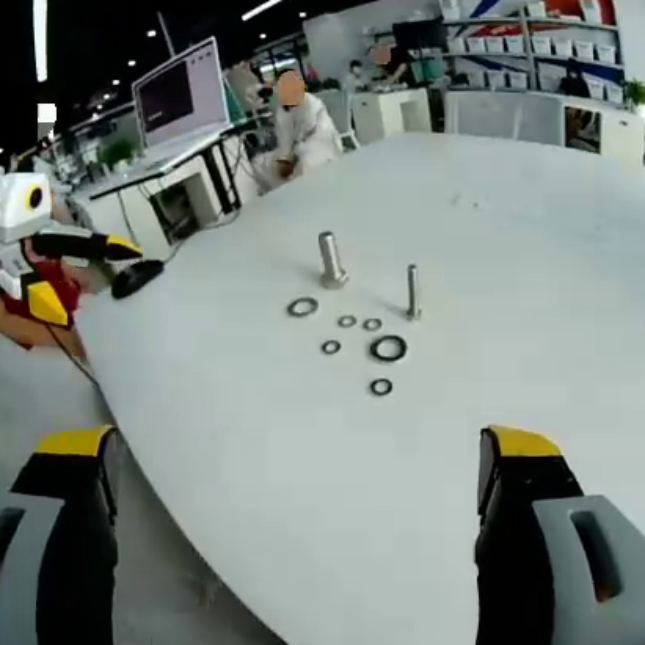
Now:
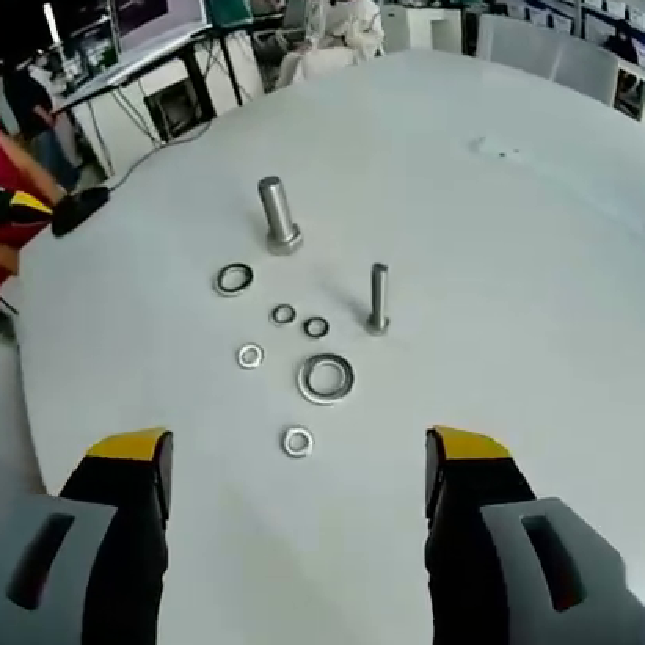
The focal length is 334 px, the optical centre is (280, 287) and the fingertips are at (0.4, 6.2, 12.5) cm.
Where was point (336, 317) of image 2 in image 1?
[385, 316]
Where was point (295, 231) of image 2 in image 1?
[342, 271]
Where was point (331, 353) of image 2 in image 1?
[388, 335]
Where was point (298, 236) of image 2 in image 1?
[345, 274]
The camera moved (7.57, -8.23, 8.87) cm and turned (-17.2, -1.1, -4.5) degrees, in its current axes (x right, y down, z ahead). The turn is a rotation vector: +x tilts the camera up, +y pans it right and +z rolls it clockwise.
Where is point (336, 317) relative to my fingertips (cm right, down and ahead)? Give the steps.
Same point in image 1: (385, 316)
Lens distortion: small
Without the rotation = (385, 316) rotated by (17.2, 1.1, 4.5) degrees = (395, 223)
Parallax in y = 223 - 317 = -94 px
Pixels from centre = 223 - 287 = -64 px
Depth = (focal length * move down - pixels from centre * move ahead) / parallax = (334 * (-8.23) - (-64) * 8.87) / (-94) = (-2748.82 - (-567.68)) / (-94) = -2181.14 / (-94) = 23.2 cm
Right of the camera = (x - centre x) * depth / focal length = (336 - 280) * 23.2 / 334 = 3.9 cm
Down from the camera = (y - centre y) * depth / focal length = (317 - 287) * 23.2 / 334 = 2.1 cm
Offset = (right, down, depth) - fingertips = (3.9, 2.1, 23.2) - (0.4, 6.2, 12.5) = (3.5, -4.1, 10.7) cm
Between the fingers? no
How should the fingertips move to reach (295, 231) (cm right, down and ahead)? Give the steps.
Same point in image 1: (342, 271)
Lens distortion: small
Without the rotation = (342, 271) rotated by (17.2, 1.1, 4.5) degrees = (358, 171)
Parallax in x = 358 - 295 = 63 px
Pixels from centre = 358 - 280 = 78 px
Depth = (focal length * move right - pixels from centre * move ahead) / parallax = (334 * 7.57 - 78 * 8.87) / 63 = (2528.38 - 691.86) / 63 = 1836.52 / 63 = 29.2 cm
Right of the camera = (x - centre x) * depth / focal length = (295 - 280) * 29.2 / 334 = 1.3 cm
Down from the camera = (y - centre y) * depth / focal length = (231 - 287) * 29.2 / 334 = -4.9 cm
Offset = (right, down, depth) - fingertips = (1.3, -4.9, 29.2) - (0.4, 6.2, 12.5) = (0.9, -11.1, 16.7) cm
Between the fingers? no
